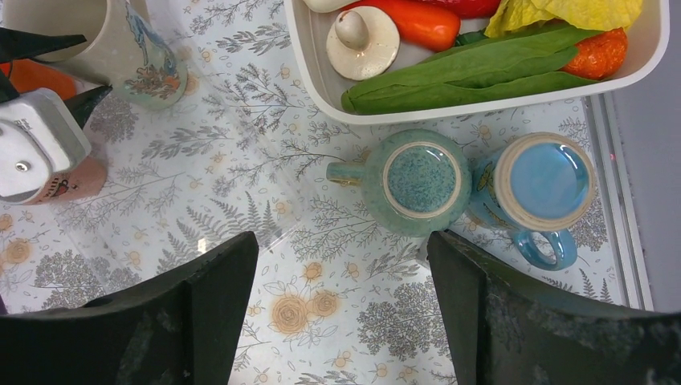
- left/right distance from the fingertips to the beige cup @ (126, 59)
In meters, please.
- left 0.196 metres
- I need to know whether the teal glazed mug @ (412, 176) is less than 0.1 metres from the hand's fingertips.
- nope
- How far must you still advance to be level with the beige cup @ (126, 59)? In meters, please.
- 0.212 metres
